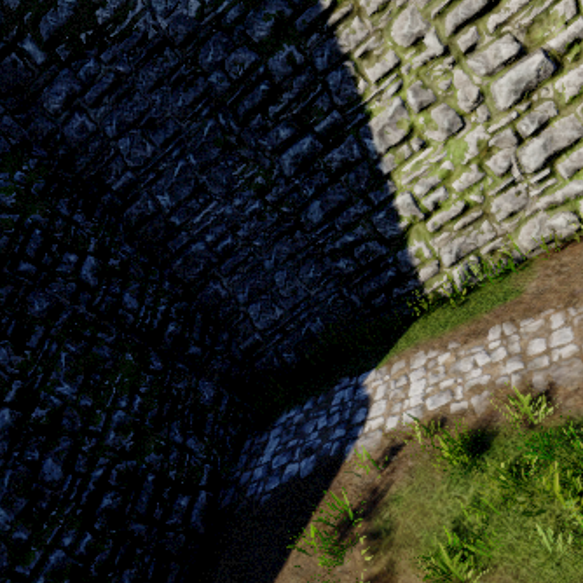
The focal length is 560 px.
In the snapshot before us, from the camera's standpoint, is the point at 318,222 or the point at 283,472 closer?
the point at 283,472

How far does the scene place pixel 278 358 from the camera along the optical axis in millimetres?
11095

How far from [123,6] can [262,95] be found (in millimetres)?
2800

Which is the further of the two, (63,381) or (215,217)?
(215,217)

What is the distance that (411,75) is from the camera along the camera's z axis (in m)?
9.15

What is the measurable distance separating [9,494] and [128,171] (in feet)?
20.3

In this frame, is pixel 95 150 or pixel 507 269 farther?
pixel 95 150

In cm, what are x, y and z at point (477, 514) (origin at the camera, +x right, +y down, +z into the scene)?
(197, 236, 559)

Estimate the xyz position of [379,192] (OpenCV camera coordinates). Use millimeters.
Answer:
(1546, -1654, 9757)

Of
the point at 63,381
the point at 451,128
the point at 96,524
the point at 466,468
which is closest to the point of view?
the point at 466,468

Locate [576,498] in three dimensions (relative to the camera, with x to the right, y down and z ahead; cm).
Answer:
(278, 202, 512)

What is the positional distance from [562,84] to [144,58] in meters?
6.94

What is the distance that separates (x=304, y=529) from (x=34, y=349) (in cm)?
473

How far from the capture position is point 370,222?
32.7ft

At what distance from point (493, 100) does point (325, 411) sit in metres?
5.59

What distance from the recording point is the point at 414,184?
376 inches

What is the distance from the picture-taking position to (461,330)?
861 cm

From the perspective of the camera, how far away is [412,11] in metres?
8.87

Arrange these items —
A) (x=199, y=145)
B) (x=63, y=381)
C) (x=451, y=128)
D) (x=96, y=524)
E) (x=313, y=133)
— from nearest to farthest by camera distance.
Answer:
(x=96, y=524) → (x=63, y=381) → (x=451, y=128) → (x=313, y=133) → (x=199, y=145)

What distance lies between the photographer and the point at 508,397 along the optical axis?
20.1 ft

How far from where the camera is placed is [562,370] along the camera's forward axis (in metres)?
6.54

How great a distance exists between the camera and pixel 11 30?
1073 centimetres

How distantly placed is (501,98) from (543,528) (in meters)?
6.37
